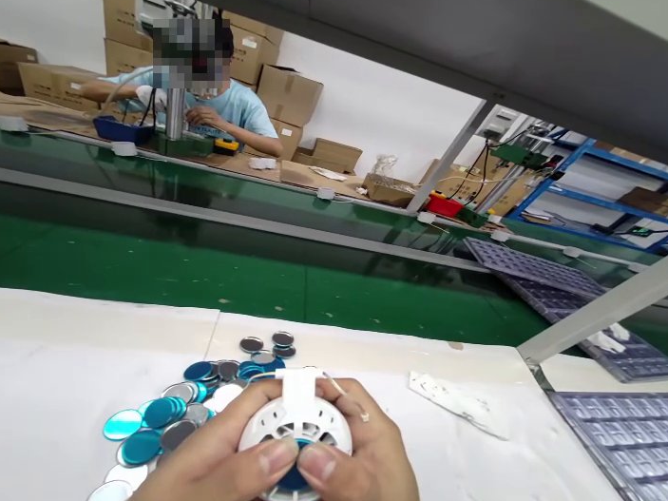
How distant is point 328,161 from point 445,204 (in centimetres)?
180.8

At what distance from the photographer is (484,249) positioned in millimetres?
832

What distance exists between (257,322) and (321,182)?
0.769m

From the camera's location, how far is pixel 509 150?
1.018 metres

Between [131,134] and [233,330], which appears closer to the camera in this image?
[233,330]

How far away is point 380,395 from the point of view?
34.5 centimetres

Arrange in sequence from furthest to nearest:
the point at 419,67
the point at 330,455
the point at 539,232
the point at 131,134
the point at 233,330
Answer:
the point at 539,232 → the point at 131,134 → the point at 419,67 → the point at 233,330 → the point at 330,455

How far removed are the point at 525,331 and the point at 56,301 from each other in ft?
2.437

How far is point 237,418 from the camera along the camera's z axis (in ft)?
0.563

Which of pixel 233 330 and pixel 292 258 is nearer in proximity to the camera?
pixel 233 330

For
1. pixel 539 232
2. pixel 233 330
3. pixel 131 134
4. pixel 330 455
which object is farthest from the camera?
pixel 539 232

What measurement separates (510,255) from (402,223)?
363mm

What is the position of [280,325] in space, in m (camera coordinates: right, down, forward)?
(-0.071, 0.132, 0.394)

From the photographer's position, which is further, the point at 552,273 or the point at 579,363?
the point at 552,273

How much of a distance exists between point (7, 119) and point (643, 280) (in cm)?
129.0

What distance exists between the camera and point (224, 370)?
310 millimetres

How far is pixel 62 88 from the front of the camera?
1.924 m

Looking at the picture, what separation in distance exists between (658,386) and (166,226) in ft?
4.491

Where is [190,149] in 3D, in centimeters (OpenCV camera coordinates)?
(-43.9, -40.8, 91.0)

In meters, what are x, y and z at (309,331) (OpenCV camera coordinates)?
(-0.034, 0.145, 0.402)

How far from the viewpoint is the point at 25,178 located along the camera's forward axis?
1.772 ft

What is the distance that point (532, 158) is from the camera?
942 mm

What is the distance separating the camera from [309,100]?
2.133 metres
